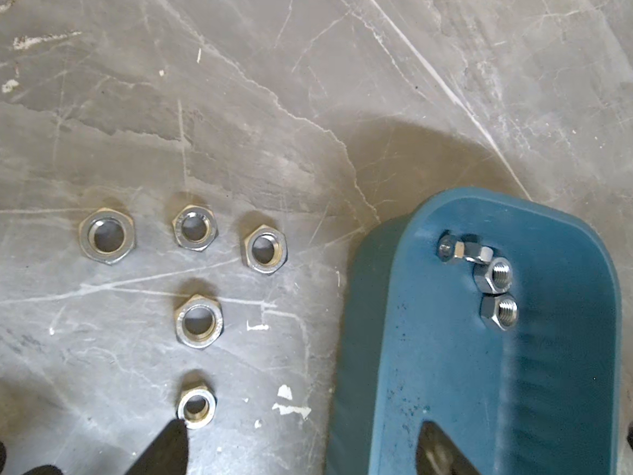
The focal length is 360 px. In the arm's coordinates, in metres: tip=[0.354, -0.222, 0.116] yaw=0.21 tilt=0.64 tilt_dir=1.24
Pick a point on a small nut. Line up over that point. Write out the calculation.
Small nut: at (266, 242)
Where the gripper would land: (222, 347)
Offset right in the image ≈ 0.024 m
Offset up in the image ≈ 0.053 m
Image right, in the arm's axes = (cos(yaw), sin(yaw)) = (cos(0.21), sin(0.21)) = (0.978, 0.208)
Image up, in the arm's axes = (-sin(yaw), cos(yaw)) = (-0.208, 0.978)
Move = offset right × image right + offset up × image up = 0.024 × (0.978, 0.208) + 0.053 × (-0.208, 0.978) = (0.012, 0.057) m
New position = tip + move = (0.354, -0.222) + (0.012, 0.057) = (0.366, -0.165) m
Distance to move = √(0.012² + 0.057²) = 0.058 m
Lined up to begin with (within 0.02 m)? 0.058 ≥ 0.02, so no
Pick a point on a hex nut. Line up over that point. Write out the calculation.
Hex nut: at (498, 310)
Where the gripper would land: (222, 347)
Offset right in the image ≈ 0.186 m
Offset up in the image ≈ 0.011 m
Image right, in the arm's axes = (cos(yaw), sin(yaw)) = (cos(0.21), sin(0.21)) = (0.978, 0.208)
Image up, in the arm's axes = (-sin(yaw), cos(yaw)) = (-0.208, 0.978)
Move = offset right × image right + offset up × image up = 0.186 × (0.978, 0.208) + 0.011 × (-0.208, 0.978) = (0.180, 0.049) m
New position = tip + move = (0.354, -0.222) + (0.180, 0.049) = (0.534, -0.173) m
Distance to move = √(0.180² + 0.049²) = 0.187 m
Lined up to begin with (within 0.02 m)? 0.187 ≥ 0.02, so no
